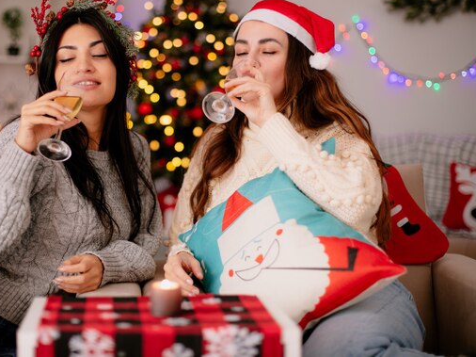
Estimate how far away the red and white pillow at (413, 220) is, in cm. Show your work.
Edges: (385, 166), (447, 250)
True span ≈ 35.6 cm
Span in pixels = √((447 − 385)² + (250 − 166)²) = 104 px
Focal length ≈ 590 px
Depth = focal length × true span / span in pixels = 590 × 35.6 / 104 = 202.0 cm
